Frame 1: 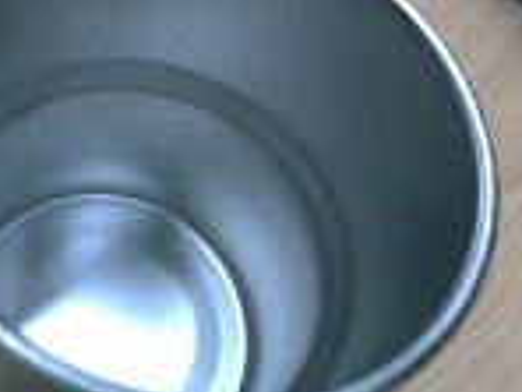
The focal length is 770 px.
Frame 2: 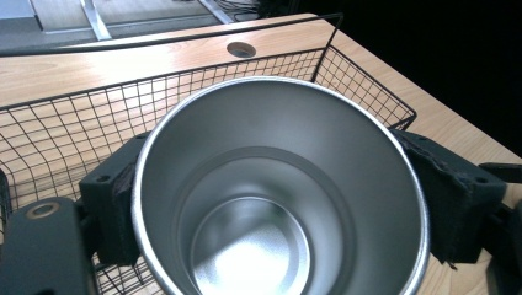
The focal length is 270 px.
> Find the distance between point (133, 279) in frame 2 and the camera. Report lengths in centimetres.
around 20.4 centimeters
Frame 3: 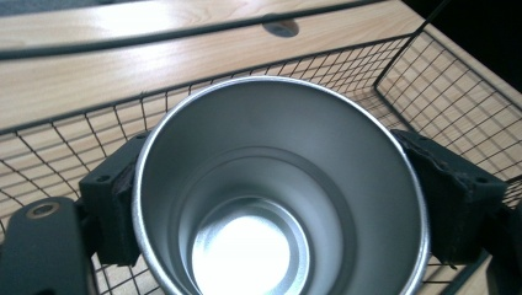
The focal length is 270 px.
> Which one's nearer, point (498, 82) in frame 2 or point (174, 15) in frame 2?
point (498, 82) in frame 2
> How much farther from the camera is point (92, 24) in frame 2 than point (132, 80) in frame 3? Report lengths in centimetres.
120.5 centimeters
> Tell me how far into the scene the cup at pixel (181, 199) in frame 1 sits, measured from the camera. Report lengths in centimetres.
around 15.9 centimeters
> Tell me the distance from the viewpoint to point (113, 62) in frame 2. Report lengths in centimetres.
around 37.0 centimeters
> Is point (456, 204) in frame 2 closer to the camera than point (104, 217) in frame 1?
yes
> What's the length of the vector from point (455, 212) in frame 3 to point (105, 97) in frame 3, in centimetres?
around 25.0 centimeters
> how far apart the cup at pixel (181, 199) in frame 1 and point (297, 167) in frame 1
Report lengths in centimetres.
around 3.0 centimeters
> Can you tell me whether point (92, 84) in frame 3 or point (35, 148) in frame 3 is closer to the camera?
point (35, 148) in frame 3
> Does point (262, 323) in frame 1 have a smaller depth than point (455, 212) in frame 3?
no
